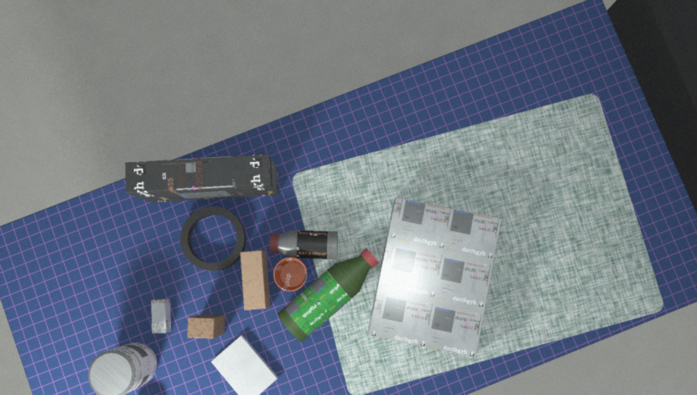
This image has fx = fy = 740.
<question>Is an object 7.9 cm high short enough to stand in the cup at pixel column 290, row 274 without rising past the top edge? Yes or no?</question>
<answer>no</answer>
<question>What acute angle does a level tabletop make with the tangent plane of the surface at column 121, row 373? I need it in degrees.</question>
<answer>0 degrees</answer>
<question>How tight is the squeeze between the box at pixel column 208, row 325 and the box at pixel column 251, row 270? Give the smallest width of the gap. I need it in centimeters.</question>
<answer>4.0 cm</answer>
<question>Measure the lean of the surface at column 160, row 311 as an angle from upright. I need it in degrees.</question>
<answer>88 degrees</answer>
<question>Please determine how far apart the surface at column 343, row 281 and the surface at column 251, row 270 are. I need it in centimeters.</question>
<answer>13.7 cm</answer>
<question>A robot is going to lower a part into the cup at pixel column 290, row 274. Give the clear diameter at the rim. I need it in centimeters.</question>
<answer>4.7 cm</answer>
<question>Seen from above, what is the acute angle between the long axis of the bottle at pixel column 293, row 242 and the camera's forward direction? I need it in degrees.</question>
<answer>87 degrees</answer>
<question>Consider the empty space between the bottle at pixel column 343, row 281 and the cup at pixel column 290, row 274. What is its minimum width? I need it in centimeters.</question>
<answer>0.8 cm</answer>
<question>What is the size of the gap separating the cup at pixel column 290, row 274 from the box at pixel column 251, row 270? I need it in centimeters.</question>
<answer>1.4 cm</answer>
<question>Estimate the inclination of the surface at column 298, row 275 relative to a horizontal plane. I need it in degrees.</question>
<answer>1 degree</answer>
